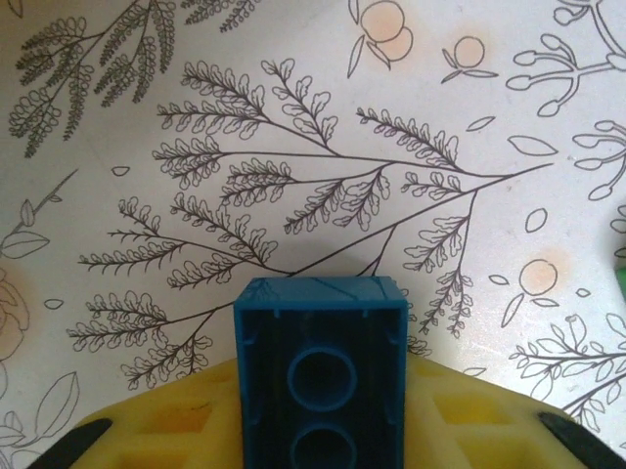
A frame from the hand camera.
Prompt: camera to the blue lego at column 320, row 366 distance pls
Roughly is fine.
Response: About 8 cm from the camera.

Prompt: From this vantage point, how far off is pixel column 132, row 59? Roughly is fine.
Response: The camera is 9 cm from pixel column 132, row 59.

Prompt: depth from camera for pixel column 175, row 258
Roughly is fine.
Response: Approximately 9 cm.

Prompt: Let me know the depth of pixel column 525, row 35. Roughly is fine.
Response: Pixel column 525, row 35 sits about 8 cm away.

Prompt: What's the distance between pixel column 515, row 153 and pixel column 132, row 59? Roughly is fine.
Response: It's about 9 cm.

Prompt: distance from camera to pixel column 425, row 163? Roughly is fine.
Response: 9 cm.

